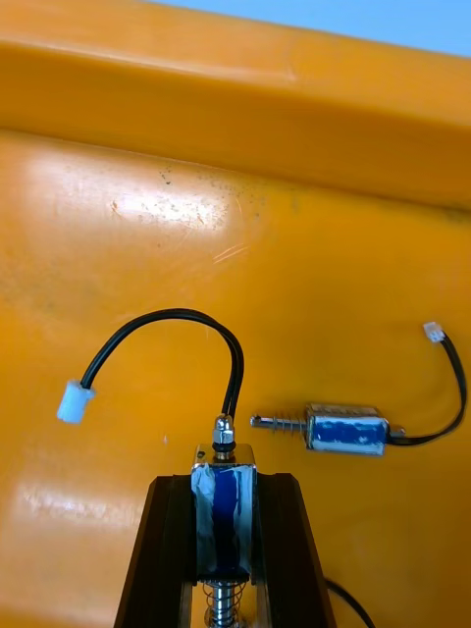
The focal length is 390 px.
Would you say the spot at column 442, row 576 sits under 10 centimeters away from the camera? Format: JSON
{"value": false}
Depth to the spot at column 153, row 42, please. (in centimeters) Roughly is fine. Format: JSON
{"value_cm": 9}
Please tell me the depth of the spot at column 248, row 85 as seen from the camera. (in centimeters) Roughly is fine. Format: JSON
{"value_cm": 9}
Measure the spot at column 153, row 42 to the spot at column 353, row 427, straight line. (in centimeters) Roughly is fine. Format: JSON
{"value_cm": 14}
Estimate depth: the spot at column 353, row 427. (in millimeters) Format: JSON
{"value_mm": 148}
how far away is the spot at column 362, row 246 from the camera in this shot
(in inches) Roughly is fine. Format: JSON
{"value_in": 6}
